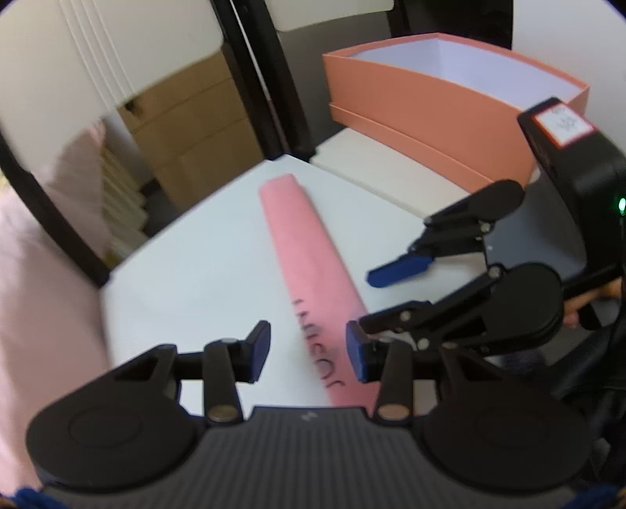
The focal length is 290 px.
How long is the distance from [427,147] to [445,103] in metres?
0.073

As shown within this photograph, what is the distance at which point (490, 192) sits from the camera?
0.541 ft

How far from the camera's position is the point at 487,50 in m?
0.342

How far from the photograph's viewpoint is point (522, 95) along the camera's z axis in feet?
1.116

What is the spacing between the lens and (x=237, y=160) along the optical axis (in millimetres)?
912

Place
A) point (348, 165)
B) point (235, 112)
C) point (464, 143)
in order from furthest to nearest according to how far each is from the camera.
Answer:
point (235, 112)
point (348, 165)
point (464, 143)

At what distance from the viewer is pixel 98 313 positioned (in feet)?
0.975

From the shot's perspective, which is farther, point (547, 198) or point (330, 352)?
point (330, 352)

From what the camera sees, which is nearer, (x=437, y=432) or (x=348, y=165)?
(x=437, y=432)

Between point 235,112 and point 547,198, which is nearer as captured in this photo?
point 547,198

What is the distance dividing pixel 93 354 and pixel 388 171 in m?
0.424

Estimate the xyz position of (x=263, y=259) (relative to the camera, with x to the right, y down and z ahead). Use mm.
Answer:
(-50, -2, 301)

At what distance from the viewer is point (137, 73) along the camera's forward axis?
0.825ft

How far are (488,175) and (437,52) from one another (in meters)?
0.395

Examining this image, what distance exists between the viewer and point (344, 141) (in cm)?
41.4

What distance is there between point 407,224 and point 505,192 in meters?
0.145

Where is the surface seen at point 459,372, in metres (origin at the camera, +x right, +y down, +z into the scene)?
(0.044, 0.033, 0.073)

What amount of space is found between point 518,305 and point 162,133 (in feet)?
2.921

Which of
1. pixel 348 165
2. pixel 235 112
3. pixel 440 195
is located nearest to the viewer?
pixel 440 195

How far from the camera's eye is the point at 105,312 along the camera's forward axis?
0.984 ft

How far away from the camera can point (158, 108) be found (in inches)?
25.63

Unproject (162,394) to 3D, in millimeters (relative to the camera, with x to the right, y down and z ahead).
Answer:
(-39, 35, 62)

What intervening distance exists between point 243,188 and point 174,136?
541 millimetres
